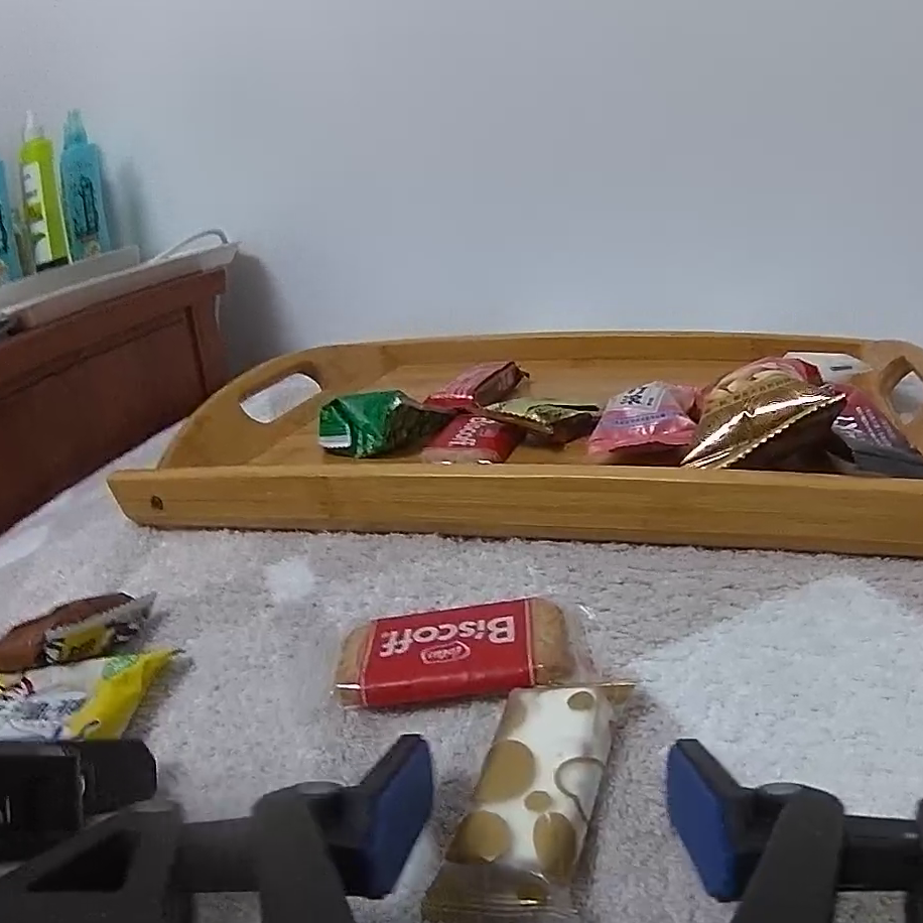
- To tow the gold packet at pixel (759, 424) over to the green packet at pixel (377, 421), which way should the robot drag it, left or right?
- Left
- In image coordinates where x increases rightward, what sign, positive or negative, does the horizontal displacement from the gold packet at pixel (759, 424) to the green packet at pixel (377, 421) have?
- Negative
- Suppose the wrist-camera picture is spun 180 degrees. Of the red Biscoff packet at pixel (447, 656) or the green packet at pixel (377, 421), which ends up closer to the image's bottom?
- The green packet
